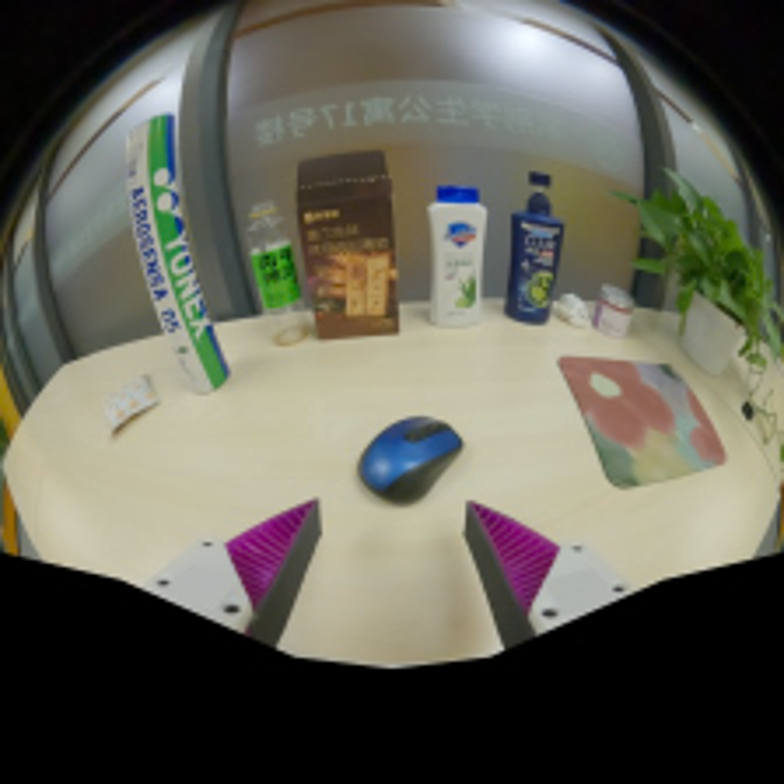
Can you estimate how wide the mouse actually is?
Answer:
5.4 cm.
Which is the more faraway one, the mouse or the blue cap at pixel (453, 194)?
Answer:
The blue cap.
